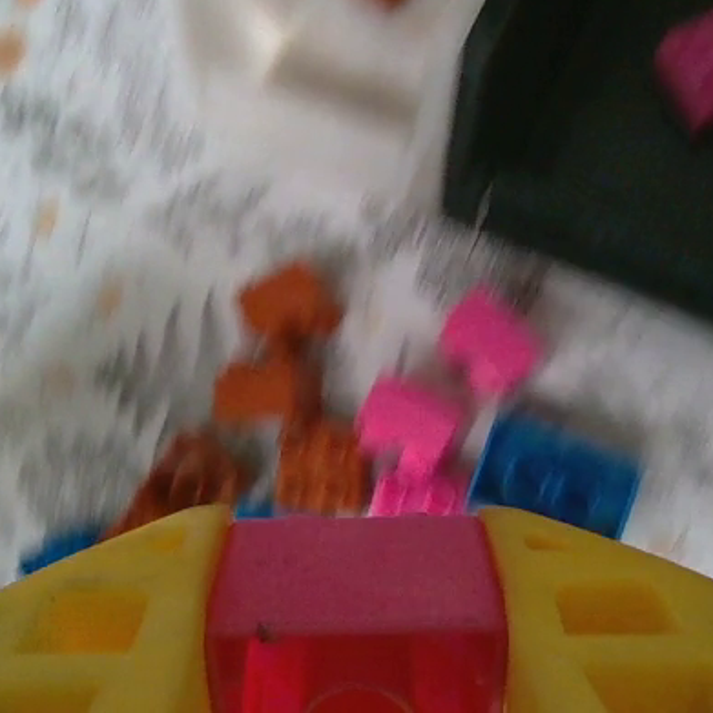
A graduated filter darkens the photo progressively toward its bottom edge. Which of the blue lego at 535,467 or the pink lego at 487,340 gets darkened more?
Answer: the blue lego
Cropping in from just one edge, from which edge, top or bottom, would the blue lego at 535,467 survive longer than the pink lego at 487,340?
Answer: top
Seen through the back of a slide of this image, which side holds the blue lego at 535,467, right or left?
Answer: left
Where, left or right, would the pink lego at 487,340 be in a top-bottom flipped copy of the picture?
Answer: right
